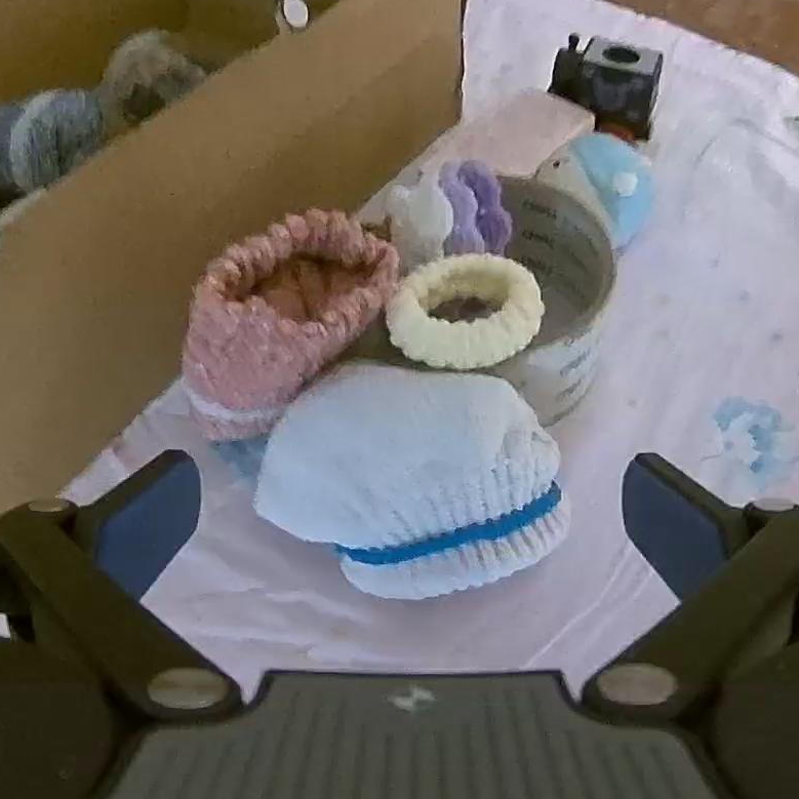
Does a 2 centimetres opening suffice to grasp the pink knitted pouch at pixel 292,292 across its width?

nope

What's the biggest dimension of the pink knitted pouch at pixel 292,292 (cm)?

7.2 centimetres

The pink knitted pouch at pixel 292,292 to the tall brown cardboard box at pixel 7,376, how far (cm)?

9.2 centimetres

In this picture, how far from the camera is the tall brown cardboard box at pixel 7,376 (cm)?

21.1 centimetres

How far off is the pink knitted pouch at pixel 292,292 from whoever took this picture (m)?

0.221 metres

